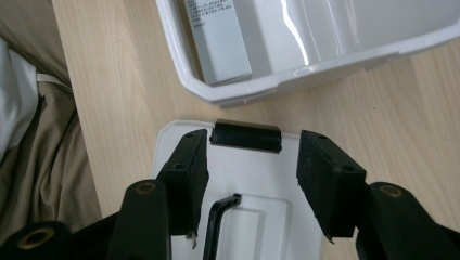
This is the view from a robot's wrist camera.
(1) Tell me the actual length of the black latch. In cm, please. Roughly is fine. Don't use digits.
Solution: Seven centimetres
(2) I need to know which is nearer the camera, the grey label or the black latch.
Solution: The grey label
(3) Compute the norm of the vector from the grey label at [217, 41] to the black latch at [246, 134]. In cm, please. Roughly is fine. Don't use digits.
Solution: Ten centimetres
